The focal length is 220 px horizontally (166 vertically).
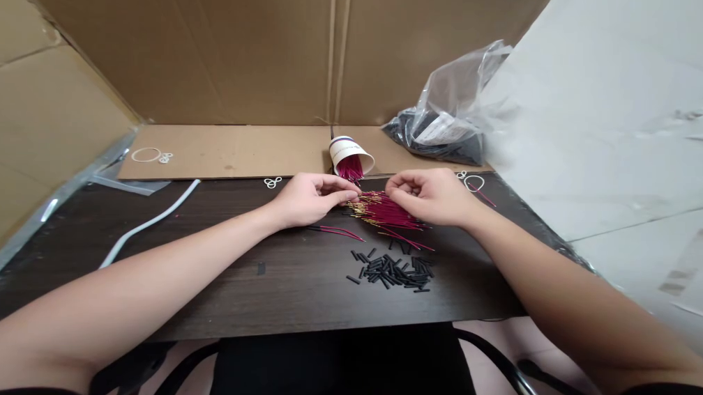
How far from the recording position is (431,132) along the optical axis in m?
0.41

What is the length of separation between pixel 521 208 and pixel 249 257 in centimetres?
48.8

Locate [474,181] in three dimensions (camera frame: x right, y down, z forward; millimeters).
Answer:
(246, -40, 458)

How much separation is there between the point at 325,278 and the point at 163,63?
517 mm

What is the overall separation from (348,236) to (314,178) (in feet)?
0.41

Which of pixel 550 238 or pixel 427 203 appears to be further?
pixel 550 238

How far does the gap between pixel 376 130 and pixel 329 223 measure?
1.079ft

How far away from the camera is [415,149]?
45.0cm

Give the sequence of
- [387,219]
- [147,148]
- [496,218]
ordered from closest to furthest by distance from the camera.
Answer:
1. [496,218]
2. [387,219]
3. [147,148]

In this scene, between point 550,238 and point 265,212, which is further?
point 550,238

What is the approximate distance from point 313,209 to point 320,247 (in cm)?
8.0

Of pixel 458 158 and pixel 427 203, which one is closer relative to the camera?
pixel 427 203

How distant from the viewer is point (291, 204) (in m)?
0.28

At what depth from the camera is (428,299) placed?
278mm

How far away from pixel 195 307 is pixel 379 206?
0.998 ft

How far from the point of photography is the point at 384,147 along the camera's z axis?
495 mm

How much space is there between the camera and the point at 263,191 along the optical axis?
38.4 centimetres

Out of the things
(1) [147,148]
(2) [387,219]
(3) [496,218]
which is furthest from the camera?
(1) [147,148]

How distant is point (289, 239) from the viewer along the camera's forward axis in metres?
0.32

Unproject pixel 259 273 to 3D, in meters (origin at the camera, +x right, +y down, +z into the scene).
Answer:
(-0.122, 0.133, 0.279)

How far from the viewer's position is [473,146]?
17.78 inches

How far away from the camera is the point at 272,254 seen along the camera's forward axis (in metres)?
0.30

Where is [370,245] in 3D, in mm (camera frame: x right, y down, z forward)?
(28, 94, 326)
